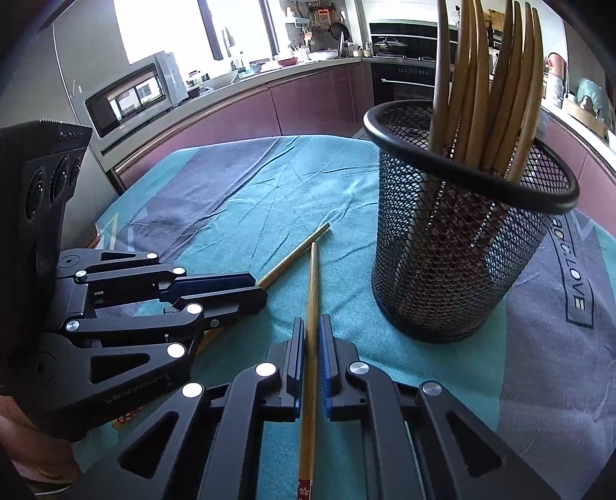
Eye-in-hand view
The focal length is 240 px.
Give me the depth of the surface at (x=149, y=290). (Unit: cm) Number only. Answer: 11.1
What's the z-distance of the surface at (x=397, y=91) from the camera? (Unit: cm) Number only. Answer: 152.1
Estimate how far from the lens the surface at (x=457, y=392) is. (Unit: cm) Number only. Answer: 8.6
